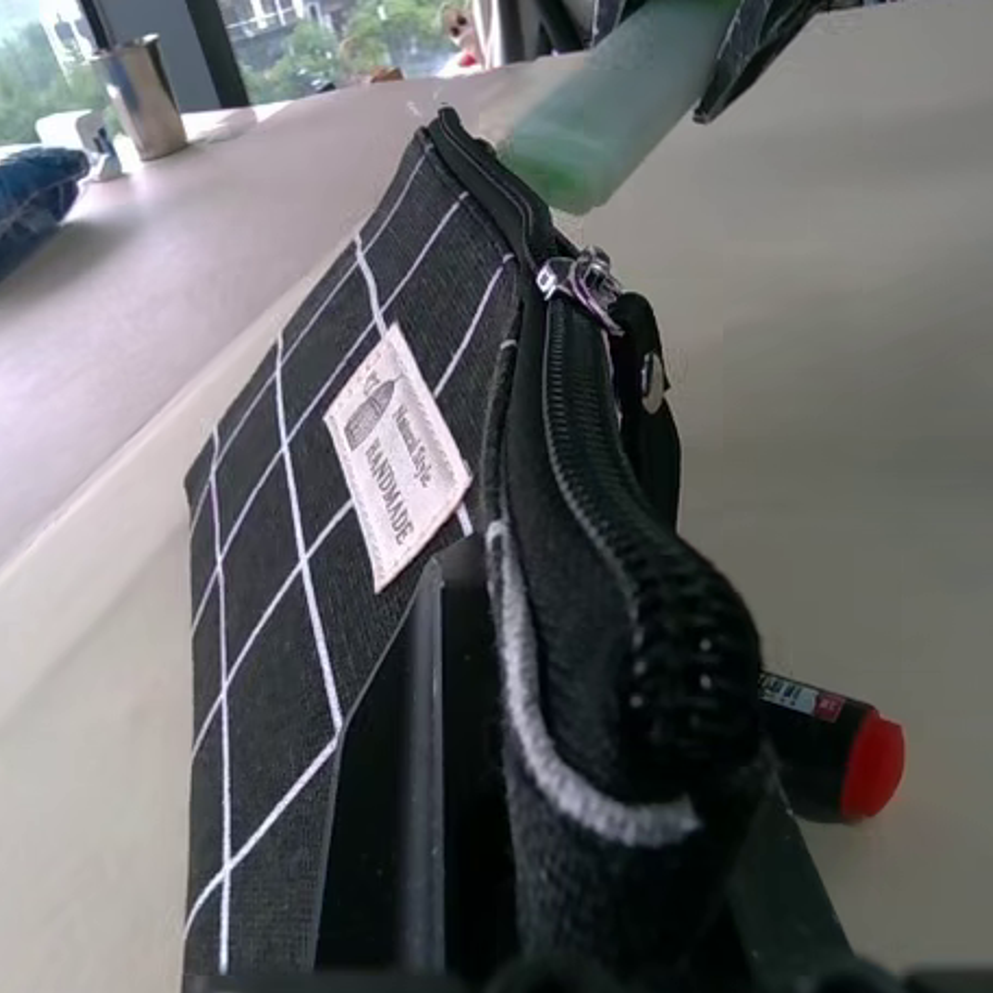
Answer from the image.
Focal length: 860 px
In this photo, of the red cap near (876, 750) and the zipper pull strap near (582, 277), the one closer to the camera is the zipper pull strap.
